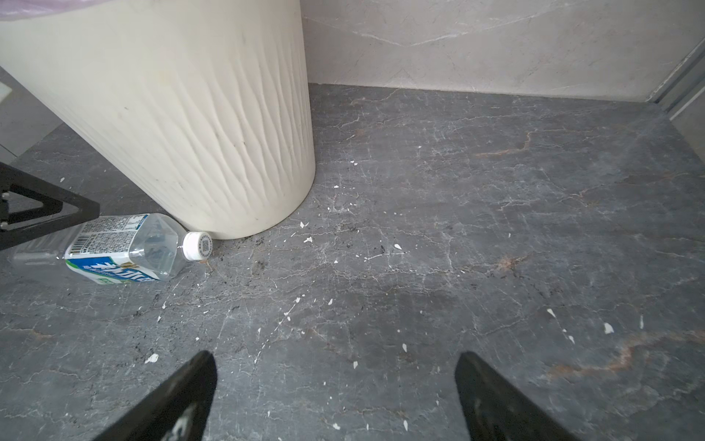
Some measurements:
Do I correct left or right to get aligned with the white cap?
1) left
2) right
1) left
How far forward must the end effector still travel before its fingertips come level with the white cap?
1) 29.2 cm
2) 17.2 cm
2) 17.2 cm
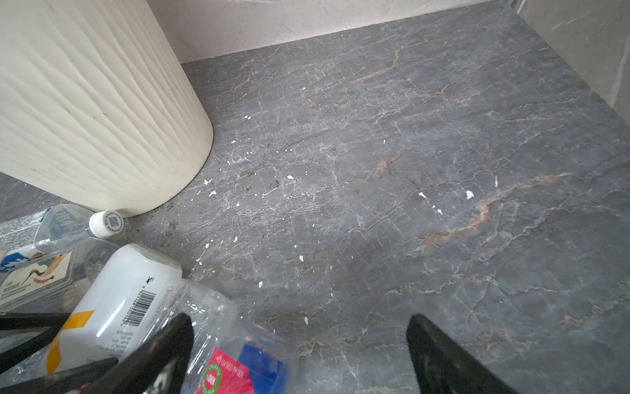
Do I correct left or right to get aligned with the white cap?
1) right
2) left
2) left
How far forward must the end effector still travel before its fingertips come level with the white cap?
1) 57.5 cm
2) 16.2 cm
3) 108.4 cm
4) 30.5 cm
2) 16.2 cm
